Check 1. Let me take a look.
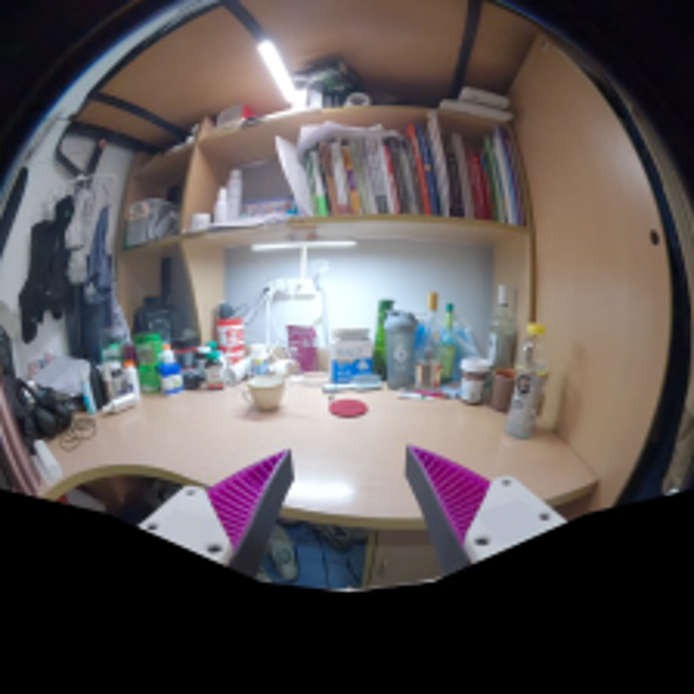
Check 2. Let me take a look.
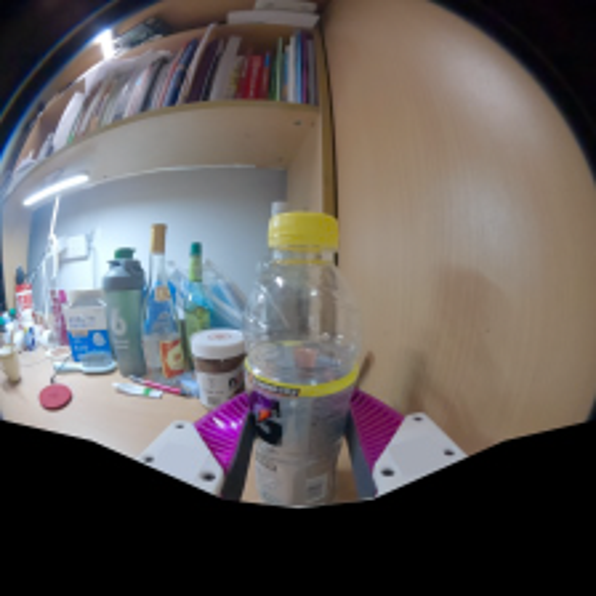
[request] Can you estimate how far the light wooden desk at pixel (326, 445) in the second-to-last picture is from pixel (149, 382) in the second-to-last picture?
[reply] around 0.581 m
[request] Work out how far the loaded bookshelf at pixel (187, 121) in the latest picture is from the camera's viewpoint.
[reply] around 0.272 m
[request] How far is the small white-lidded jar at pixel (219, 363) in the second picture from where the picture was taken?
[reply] around 0.283 m
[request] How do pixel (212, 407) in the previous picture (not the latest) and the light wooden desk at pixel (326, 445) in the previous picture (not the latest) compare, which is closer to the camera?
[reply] the light wooden desk at pixel (326, 445) in the previous picture (not the latest)
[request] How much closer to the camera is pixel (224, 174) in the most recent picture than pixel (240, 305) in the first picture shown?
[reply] 0.468 m
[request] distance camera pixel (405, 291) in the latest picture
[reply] around 0.197 m
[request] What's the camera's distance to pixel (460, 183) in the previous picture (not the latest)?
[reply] around 0.586 m
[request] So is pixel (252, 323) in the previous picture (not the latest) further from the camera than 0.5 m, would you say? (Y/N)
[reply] Y
